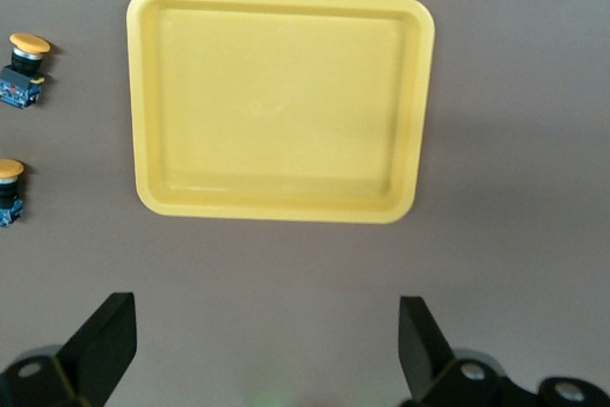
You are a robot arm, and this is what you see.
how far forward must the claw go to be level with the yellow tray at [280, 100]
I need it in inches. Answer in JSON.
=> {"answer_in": 15.0}
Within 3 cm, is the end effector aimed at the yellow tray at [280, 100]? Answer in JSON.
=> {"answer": false}
